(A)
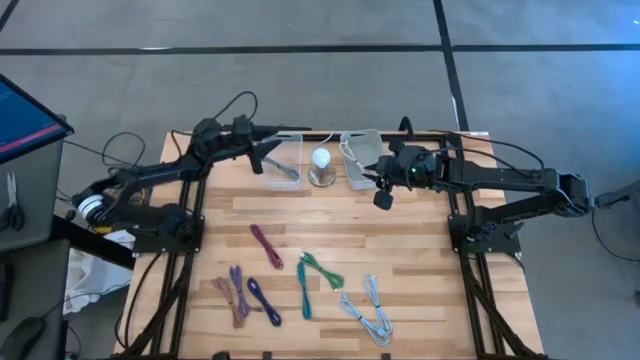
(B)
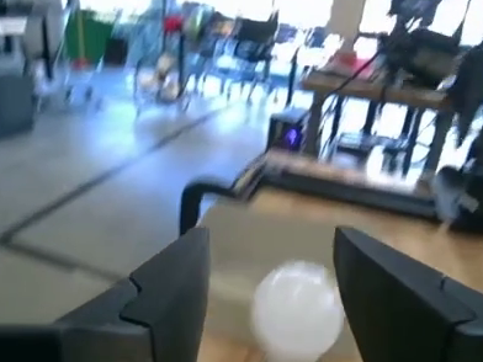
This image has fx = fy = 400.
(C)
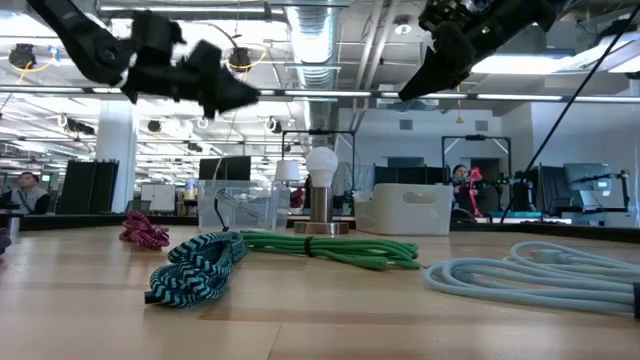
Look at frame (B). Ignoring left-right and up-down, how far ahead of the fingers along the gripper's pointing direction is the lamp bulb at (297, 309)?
About 0.102 meters
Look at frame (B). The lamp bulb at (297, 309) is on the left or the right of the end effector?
Right
